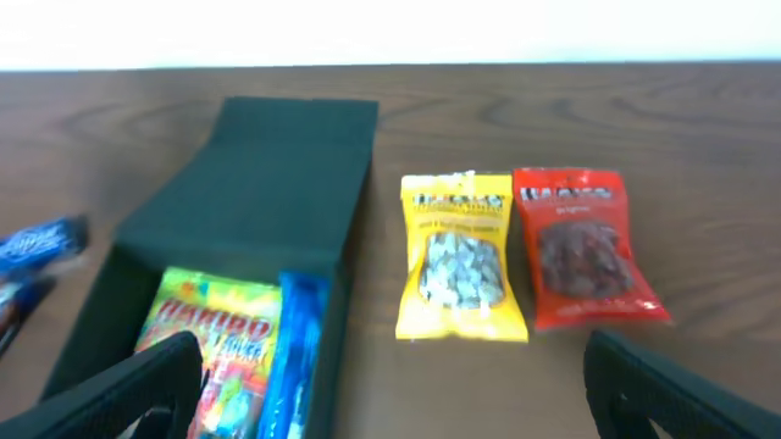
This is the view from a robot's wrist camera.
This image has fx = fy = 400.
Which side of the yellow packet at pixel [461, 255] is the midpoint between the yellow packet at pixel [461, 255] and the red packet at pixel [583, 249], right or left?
right
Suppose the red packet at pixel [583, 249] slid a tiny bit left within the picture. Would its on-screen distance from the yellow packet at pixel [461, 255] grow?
no
